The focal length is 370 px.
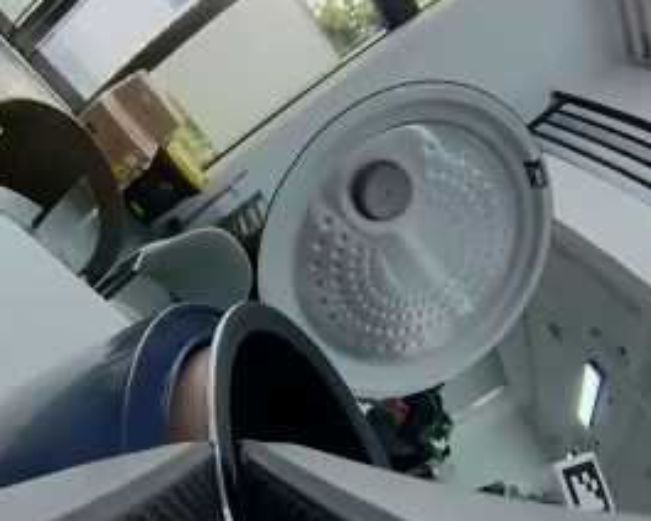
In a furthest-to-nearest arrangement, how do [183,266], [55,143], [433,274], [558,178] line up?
[558,178] > [183,266] > [55,143] > [433,274]

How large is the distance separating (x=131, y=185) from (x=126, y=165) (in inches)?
19.21

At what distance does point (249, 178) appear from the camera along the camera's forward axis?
3080 millimetres

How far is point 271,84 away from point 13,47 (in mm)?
2434

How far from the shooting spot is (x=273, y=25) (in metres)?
3.06

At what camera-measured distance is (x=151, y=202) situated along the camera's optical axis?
9.241 feet

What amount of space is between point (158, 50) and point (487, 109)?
11.250ft

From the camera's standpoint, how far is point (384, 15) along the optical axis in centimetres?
328.9

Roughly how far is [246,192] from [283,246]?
2919mm

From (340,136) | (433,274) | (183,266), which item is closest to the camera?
(340,136)

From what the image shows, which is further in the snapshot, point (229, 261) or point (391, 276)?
point (229, 261)

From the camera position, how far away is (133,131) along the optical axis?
2304 millimetres

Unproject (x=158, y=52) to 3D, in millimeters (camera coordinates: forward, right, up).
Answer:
(2815, -1383, 1862)

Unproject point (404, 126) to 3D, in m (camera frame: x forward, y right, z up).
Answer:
(0.277, 0.061, 0.099)

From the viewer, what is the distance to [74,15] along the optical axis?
7.970ft

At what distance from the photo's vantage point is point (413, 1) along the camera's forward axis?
10.772ft

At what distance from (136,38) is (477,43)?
3243mm

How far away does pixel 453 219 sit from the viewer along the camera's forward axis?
1.100 ft

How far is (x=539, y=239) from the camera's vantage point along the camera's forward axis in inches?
13.83

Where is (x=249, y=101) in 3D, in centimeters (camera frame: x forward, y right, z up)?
(332.6, -66.9, 150.4)

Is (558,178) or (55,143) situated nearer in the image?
(55,143)

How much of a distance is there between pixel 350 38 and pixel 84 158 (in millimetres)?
3112

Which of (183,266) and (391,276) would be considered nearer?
(391,276)
